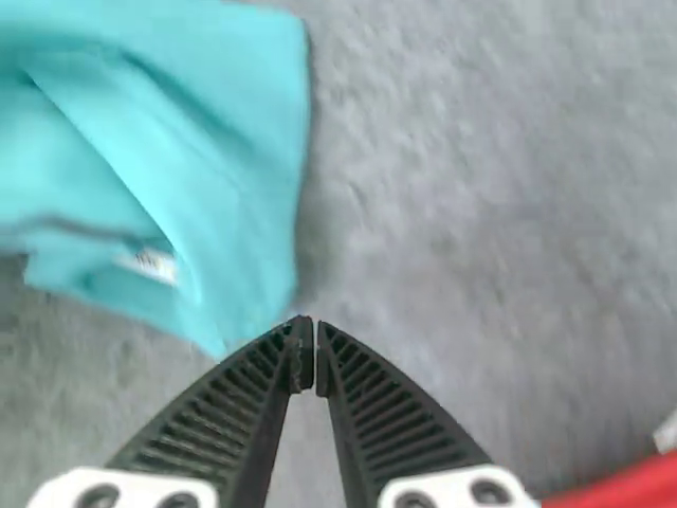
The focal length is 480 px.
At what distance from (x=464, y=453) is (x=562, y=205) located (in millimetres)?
175

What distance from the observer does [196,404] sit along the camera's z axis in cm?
9.6

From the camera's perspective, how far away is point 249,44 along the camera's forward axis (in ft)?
0.69

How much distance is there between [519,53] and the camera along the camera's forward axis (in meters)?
0.22

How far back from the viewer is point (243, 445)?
0.284 ft

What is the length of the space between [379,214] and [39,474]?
0.19 metres

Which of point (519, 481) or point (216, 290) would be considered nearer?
point (216, 290)

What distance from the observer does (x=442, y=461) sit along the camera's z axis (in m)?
0.08

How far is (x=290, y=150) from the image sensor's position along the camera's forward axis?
21.3 cm

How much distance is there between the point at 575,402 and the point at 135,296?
0.692 feet

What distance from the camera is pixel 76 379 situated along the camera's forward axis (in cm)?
20.8

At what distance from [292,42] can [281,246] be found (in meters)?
0.09

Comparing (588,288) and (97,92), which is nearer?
(97,92)

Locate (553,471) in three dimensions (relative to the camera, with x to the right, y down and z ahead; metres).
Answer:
(0.100, 0.106, 0.233)

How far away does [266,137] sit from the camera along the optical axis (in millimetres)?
210

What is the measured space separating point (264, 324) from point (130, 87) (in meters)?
0.11

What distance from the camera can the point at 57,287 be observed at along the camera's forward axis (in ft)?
0.66

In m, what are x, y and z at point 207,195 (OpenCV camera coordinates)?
(-0.057, -0.024, 0.195)

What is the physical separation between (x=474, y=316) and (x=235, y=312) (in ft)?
0.36

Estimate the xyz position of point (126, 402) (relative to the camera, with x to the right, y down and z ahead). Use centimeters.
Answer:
(-9.8, 6.5, 21.1)
